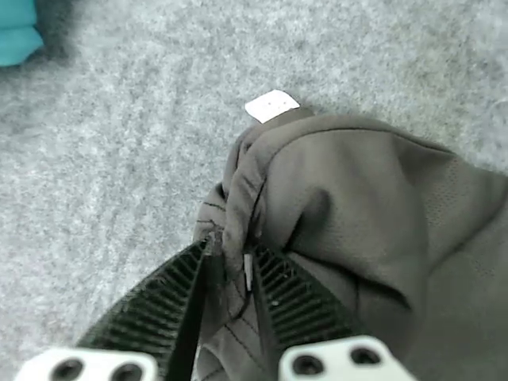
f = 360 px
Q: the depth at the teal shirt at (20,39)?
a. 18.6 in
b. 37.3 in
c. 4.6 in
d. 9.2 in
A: c
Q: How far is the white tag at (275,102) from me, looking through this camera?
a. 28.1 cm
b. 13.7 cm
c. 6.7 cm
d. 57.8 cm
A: b
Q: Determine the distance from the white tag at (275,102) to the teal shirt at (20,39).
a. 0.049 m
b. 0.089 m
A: b
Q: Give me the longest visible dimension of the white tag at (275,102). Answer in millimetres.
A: 17 mm
